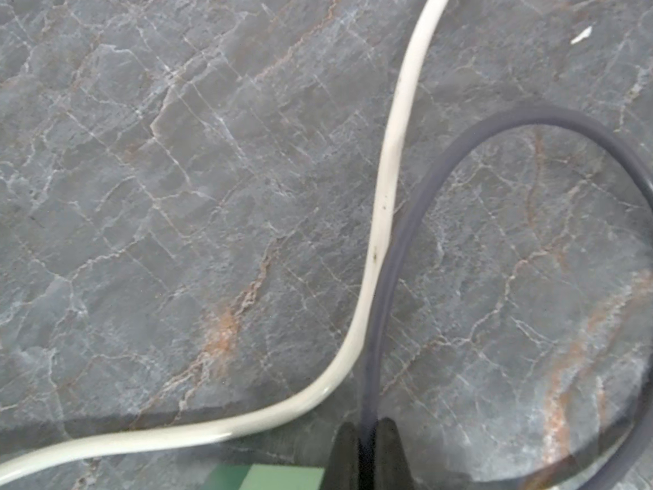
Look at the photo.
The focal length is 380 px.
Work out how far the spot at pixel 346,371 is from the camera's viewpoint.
125 mm, roughly.
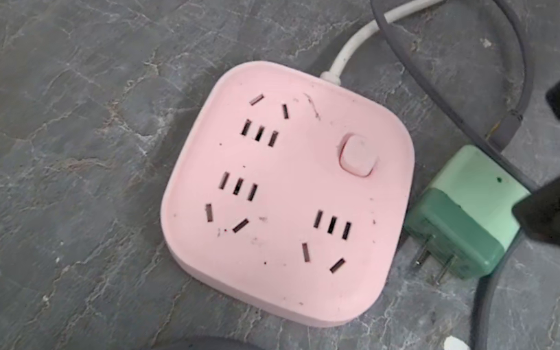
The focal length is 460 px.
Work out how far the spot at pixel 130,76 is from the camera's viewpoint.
235 mm, roughly.
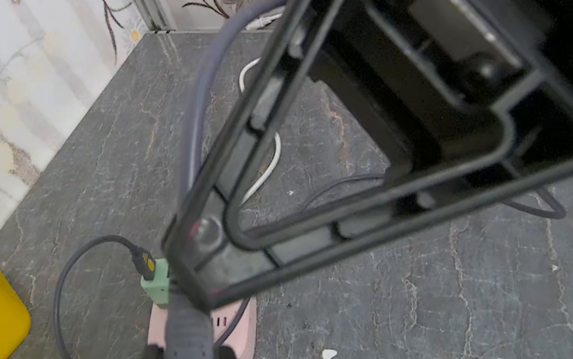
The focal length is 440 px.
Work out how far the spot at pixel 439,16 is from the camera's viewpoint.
92 mm, roughly.
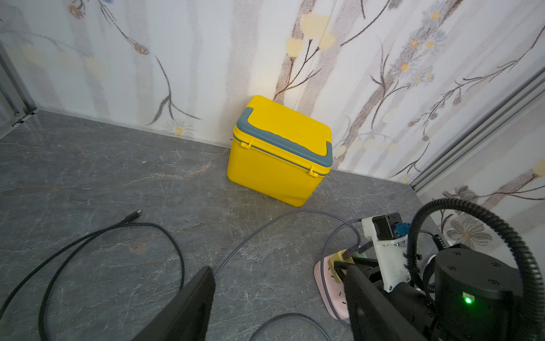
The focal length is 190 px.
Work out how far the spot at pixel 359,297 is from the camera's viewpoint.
78 mm, roughly.
